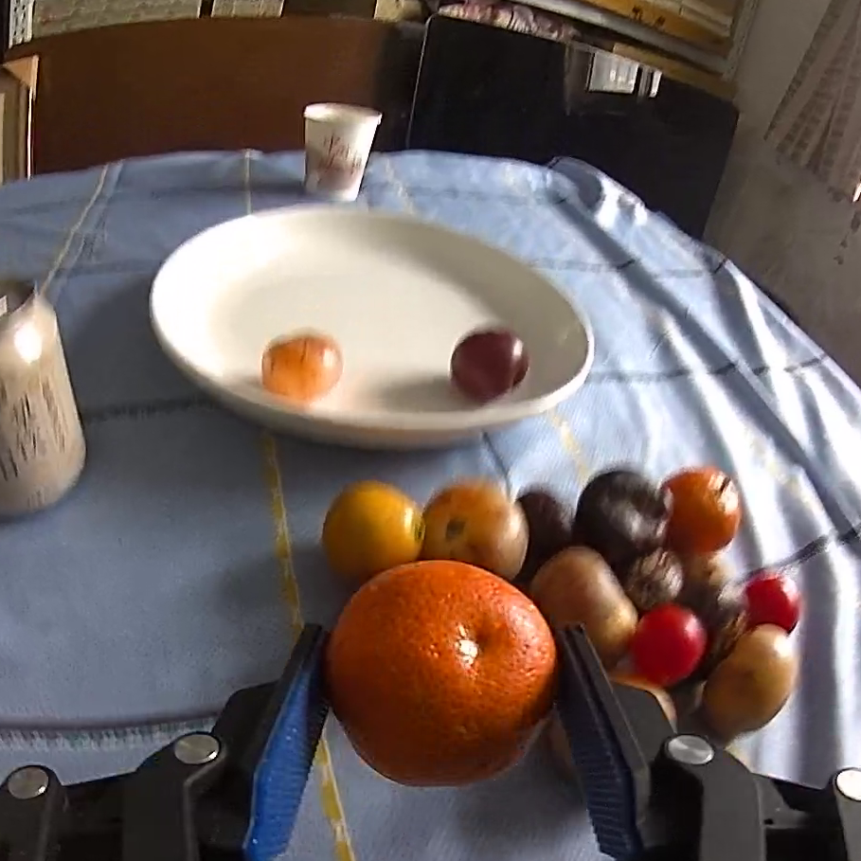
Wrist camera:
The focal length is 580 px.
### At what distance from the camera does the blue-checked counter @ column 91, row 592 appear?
7.7 inches, roughly.

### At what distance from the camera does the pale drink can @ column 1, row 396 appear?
6.6 inches, roughly.

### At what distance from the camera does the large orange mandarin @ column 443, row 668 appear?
4.0 inches, roughly.

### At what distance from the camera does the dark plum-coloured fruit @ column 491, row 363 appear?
11.3 inches, roughly.

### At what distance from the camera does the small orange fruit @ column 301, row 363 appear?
10.1 inches, roughly.

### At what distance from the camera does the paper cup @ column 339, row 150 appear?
18.1 inches, roughly.

